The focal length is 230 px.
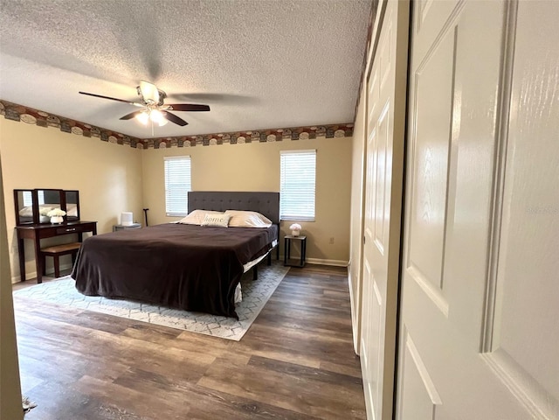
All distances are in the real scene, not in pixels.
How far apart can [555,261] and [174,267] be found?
2623 millimetres

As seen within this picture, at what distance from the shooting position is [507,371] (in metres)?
0.32

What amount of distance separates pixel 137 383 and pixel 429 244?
1.98 meters

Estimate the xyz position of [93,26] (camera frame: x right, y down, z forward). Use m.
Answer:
(-1.35, -1.33, 1.69)

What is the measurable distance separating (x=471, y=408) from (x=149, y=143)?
602cm

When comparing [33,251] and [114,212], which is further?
[114,212]

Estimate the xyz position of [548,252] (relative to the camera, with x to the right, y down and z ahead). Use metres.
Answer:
(0.29, 0.05, 0.25)

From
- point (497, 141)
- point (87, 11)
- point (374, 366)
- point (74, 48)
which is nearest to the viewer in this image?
point (497, 141)

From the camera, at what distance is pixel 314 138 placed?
13.6ft

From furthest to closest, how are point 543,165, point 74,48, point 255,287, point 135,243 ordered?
point 255,287 > point 135,243 > point 74,48 > point 543,165

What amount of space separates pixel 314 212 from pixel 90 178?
13.5 feet

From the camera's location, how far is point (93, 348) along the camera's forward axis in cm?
191

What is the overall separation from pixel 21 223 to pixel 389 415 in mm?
4823

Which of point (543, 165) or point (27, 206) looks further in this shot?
point (27, 206)

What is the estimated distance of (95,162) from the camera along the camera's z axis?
4.28 metres

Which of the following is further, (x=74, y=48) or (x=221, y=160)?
(x=221, y=160)

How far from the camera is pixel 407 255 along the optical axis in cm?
81

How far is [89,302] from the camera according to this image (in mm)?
2699

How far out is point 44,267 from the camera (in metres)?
3.60

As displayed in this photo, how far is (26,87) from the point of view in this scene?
270cm

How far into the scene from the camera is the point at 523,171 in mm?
294

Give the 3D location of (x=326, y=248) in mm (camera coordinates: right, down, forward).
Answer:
(851, 692, 4238)

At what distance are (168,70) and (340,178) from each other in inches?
116
